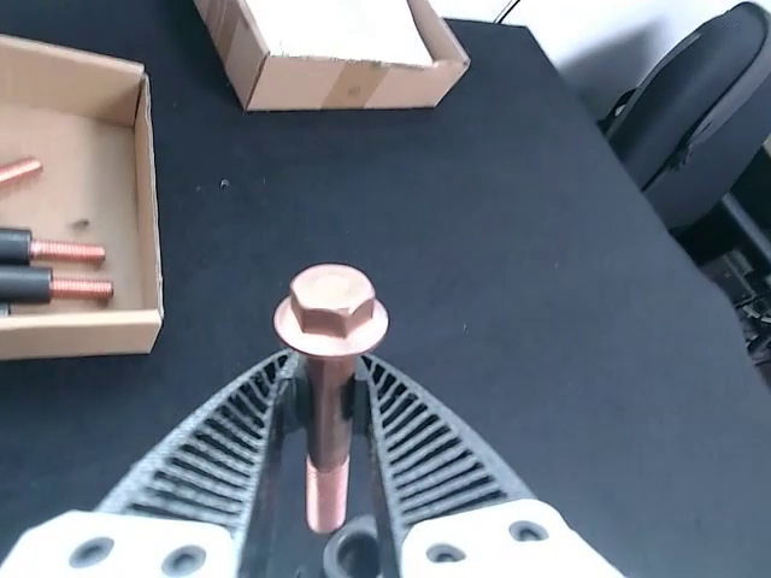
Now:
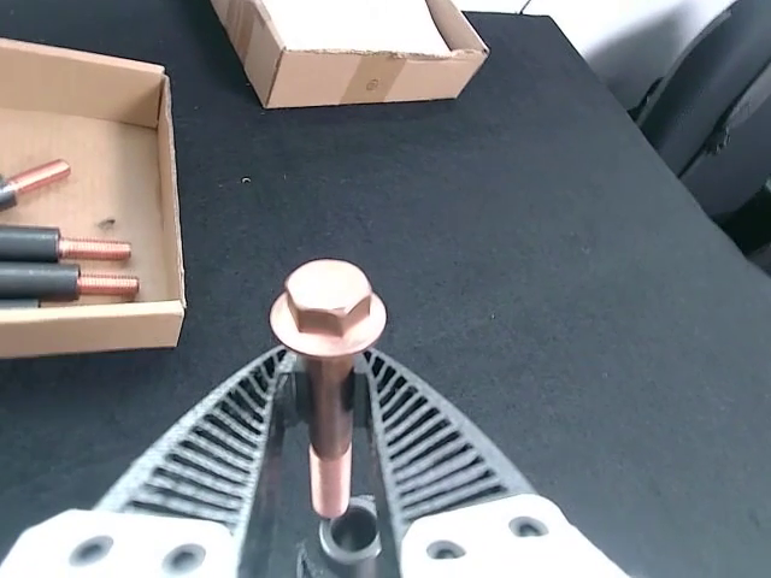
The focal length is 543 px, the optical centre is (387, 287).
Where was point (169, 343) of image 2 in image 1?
[143, 350]
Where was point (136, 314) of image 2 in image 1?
[113, 323]
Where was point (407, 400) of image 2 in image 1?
on the gripper
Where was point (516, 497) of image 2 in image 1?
on the gripper
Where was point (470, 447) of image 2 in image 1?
on the gripper
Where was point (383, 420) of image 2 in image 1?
on the gripper
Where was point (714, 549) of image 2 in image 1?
out of view
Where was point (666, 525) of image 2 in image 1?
out of view
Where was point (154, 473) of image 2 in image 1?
on the gripper
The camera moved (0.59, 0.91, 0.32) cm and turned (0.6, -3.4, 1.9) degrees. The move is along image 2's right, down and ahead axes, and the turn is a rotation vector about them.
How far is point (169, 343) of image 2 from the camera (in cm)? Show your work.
Match in image 1: (143, 350)
Lens distortion: small
Without the rotation = (143, 350) rotated by (-0.6, 3.4, -1.9) degrees = (183, 362)
Parallax in y = 362 - 343 = 19 px
Pixels from centre = 362 - 287 = 75 px
Depth = (focal length * move down - pixels from centre * move ahead) / parallax = (543 * 0.91 - 75 * 0.32) / 19 = (494.13 - 24) / 19 = 470.13 / 19 = 24.7 cm
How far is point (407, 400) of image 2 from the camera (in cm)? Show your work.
Match in image 1: it moves with the camera, so can't triangulate
Depth by eye ~ 10.7 cm
